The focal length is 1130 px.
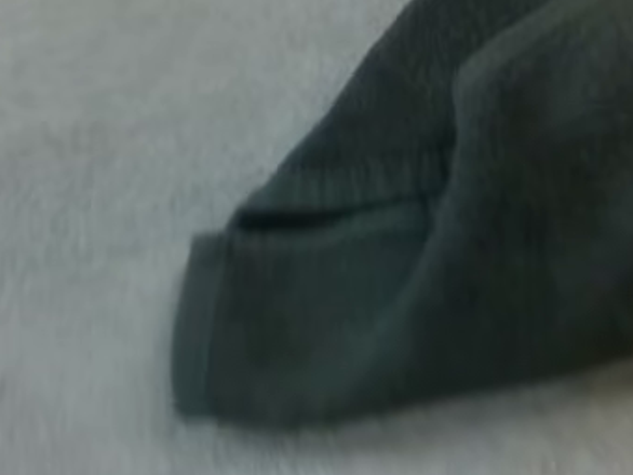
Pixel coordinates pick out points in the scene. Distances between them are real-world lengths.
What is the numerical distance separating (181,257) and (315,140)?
75 mm

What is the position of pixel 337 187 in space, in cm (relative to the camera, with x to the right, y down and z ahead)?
(0.7, -1.6, 36.8)

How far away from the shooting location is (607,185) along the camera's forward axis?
0.324 m

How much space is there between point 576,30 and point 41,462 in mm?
236

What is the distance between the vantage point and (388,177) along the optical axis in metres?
0.363

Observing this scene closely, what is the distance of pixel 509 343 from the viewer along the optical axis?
1.085 ft

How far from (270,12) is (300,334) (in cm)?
13.7

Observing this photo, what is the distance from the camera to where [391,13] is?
0.416m

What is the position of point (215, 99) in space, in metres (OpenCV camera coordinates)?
(-0.038, -0.051, 0.432)

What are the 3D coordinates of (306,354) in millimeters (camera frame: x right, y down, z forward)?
(-3, 37, 357)

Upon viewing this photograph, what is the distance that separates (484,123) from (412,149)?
43mm

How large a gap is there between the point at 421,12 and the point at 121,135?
0.135 meters

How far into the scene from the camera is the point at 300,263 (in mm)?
368

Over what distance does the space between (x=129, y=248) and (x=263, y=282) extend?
0.077 metres

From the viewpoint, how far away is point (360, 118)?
1.211ft

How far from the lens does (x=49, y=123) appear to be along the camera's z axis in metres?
0.458

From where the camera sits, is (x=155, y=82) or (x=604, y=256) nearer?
(x=604, y=256)

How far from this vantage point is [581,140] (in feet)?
1.061

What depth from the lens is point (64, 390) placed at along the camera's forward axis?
41.4cm

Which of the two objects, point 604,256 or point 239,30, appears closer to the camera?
point 604,256
